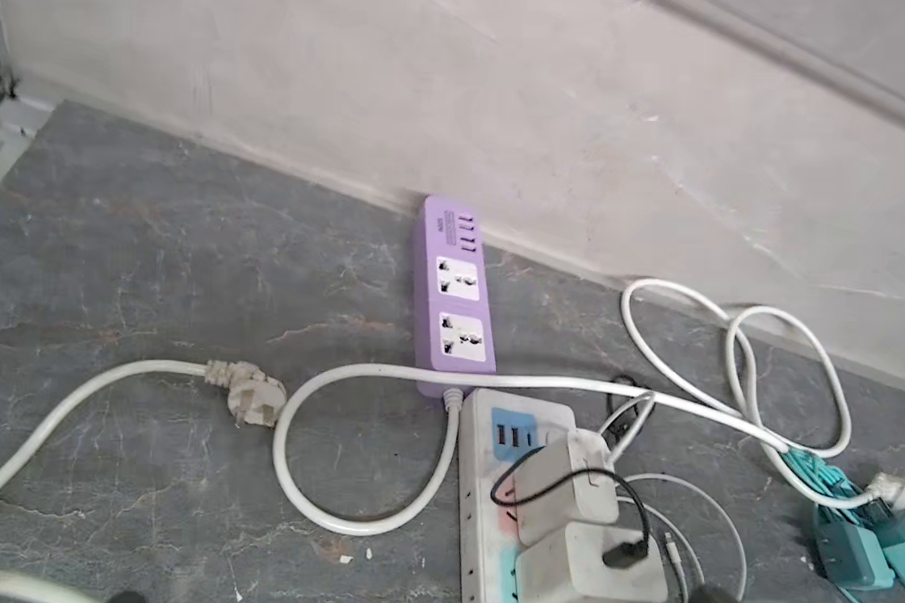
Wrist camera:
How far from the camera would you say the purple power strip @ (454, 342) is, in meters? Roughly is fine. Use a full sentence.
In camera coordinates, the purple power strip @ (454, 342) has a depth of 0.39 meters.
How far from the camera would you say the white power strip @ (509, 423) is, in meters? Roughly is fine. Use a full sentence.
In camera coordinates, the white power strip @ (509, 423) has a depth of 0.36 meters.
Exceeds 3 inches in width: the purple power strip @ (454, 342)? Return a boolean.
false
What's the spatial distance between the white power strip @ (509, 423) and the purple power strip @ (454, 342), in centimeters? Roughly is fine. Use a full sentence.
The distance separating the white power strip @ (509, 423) and the purple power strip @ (454, 342) is roughly 6 centimeters.
